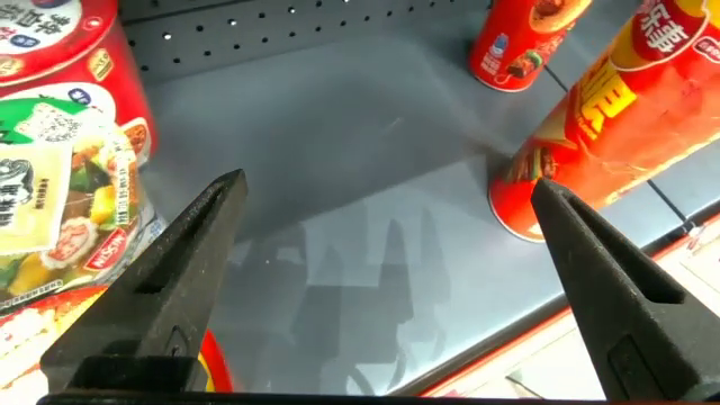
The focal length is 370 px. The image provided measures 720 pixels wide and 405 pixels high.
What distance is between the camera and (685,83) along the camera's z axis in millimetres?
146

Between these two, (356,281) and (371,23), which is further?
(371,23)

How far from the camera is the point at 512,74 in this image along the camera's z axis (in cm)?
33.5

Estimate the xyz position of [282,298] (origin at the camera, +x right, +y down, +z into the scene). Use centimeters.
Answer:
(-5.2, 6.1, 24.3)

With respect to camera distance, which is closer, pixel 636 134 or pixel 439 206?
pixel 636 134

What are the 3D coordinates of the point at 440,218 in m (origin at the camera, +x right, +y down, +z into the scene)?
(0.061, 0.009, 0.282)

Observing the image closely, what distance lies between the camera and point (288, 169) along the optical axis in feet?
0.93

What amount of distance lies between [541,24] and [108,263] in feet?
1.08

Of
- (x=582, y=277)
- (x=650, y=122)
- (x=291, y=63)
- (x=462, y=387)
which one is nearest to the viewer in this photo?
(x=582, y=277)

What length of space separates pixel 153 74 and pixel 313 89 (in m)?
0.13

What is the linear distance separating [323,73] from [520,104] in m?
0.19

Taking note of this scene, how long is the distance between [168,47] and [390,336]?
272 millimetres

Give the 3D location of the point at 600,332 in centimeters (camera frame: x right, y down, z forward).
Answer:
(5.8, 3.1, 8.8)

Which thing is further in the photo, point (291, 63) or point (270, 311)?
point (291, 63)

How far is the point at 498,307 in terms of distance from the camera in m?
0.26

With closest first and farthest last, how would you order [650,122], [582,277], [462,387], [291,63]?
[582,277] < [650,122] < [462,387] < [291,63]

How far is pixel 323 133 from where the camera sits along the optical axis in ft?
0.99

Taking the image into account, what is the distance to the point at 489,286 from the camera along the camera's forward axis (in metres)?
0.26

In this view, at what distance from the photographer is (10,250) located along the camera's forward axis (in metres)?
0.13

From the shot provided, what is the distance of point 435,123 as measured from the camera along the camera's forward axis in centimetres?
32.3

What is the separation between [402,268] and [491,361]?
0.08 meters

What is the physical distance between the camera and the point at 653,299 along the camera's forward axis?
8.2cm

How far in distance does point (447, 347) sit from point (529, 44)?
0.830ft
